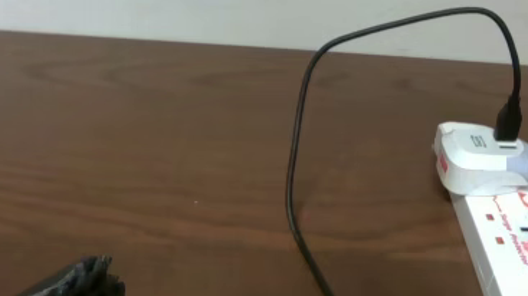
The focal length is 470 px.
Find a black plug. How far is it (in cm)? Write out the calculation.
Pixel: (511, 115)
Opposite edges: (504, 142), (514, 97)
Span in pixels = √((514 - 504)² + (142 - 97)²) = 46 px
Physical span ≈ 3.4 cm
Depth = focal length × physical span / span in pixels = 470 × 3.4 / 46 = 34.7 cm
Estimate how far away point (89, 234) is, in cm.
31.7
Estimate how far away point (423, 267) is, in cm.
31.0
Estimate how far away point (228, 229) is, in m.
0.330
